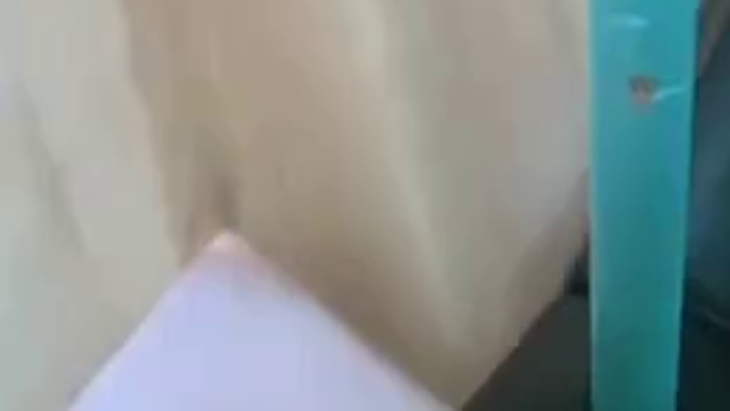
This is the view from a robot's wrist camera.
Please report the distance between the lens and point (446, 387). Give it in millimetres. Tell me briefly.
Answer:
From the lens, point (446, 387) is about 158 millimetres away.
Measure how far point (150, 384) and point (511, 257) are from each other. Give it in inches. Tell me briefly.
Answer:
The actual distance between point (150, 384) and point (511, 257) is close to 2.4 inches.
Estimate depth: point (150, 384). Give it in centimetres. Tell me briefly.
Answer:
In this image, the depth of point (150, 384) is roughly 15.1 centimetres.
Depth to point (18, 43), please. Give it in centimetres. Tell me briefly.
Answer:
The depth of point (18, 43) is 17.3 centimetres.
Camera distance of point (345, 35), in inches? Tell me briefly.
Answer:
Point (345, 35) sits 6.6 inches from the camera.
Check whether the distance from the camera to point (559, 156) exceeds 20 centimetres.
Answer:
nope
